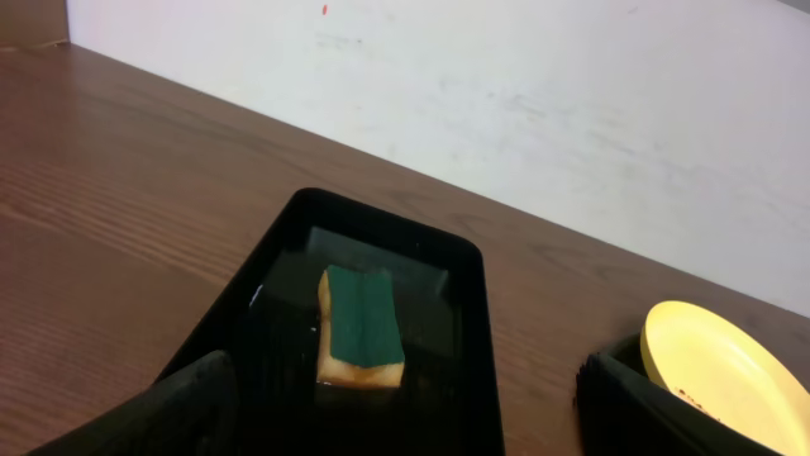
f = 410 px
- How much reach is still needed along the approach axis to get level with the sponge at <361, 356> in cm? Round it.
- Around 13 cm forward.
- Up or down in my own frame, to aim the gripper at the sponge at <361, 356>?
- Move down.
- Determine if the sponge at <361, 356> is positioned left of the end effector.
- Yes.
